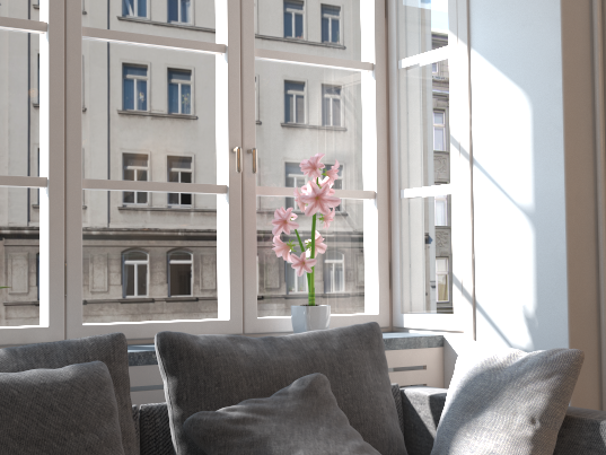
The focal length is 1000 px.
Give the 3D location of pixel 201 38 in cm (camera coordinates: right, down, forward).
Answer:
(-545, -1010, 5341)

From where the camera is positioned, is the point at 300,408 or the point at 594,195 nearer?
the point at 300,408

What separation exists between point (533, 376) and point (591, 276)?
72cm

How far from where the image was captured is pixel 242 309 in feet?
12.2

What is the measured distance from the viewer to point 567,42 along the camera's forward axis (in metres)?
3.37

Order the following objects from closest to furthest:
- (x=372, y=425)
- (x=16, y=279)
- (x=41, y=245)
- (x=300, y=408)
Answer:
(x=300, y=408) → (x=372, y=425) → (x=41, y=245) → (x=16, y=279)

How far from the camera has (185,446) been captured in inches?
111

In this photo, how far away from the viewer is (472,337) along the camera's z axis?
3692mm

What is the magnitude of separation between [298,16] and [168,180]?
1123cm

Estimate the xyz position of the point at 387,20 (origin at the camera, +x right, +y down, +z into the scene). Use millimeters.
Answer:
(353, -863, 4178)

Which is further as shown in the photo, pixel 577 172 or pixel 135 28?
pixel 135 28

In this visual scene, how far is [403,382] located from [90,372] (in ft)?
4.71

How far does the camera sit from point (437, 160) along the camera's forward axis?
5687 centimetres

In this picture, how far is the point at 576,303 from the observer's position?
10.9ft

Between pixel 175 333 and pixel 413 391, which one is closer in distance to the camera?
pixel 175 333

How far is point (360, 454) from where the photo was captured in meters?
2.78

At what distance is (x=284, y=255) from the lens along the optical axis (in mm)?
3730

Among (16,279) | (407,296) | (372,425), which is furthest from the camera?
(16,279)

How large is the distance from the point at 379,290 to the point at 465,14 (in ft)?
3.76

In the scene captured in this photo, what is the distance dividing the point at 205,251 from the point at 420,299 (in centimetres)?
2357

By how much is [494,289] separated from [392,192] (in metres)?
0.70

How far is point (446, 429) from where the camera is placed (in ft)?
9.59

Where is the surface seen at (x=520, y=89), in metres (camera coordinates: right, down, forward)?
(0.76, -0.48, 3.51)
